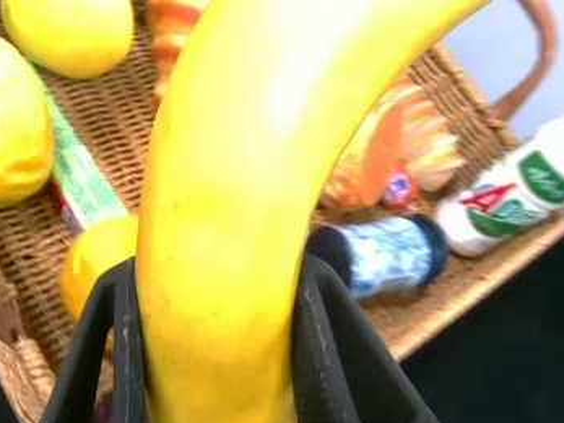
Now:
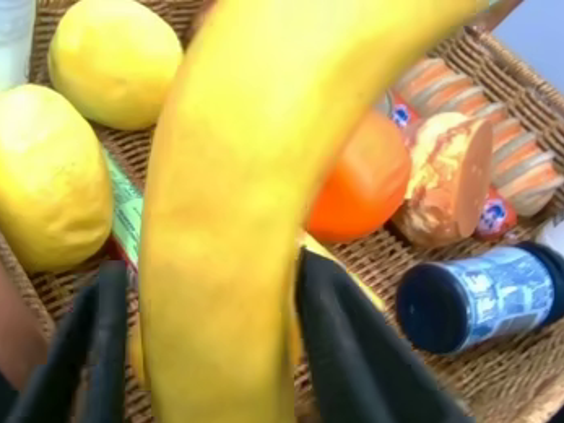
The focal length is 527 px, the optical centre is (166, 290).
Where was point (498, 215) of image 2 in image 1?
[402, 188]
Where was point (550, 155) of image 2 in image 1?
[456, 138]
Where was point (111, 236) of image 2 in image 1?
[50, 178]
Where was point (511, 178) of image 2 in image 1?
[418, 155]
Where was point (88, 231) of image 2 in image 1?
[29, 173]
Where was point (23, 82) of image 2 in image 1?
out of view
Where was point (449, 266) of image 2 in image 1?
[344, 229]
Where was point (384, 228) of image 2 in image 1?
hidden
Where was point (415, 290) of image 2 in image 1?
[316, 248]
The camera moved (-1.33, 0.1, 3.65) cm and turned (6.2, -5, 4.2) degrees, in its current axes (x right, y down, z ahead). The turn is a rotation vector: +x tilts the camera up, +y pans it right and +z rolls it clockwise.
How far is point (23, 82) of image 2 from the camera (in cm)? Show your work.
Same point in image 1: out of view, so can't triangulate
Depth ~ 23.5 cm
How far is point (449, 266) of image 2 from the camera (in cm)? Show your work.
Same point in image 1: (344, 229)
Lens distortion: small
Without the rotation = (344, 229) rotated by (-6.2, 5, -4.2) degrees = (392, 270)
Shift in x = 392 - 449 = -57 px
Pixels from centre = 392 - 166 = 226 px
Depth = (focal length * move right - pixels from centre * move ahead) / shift = (527 * (-1.33) - 226 * 3.65) / (-57) = (-700.91 - 824.9) / (-57) = -1525.81 / (-57) = 26.8 cm
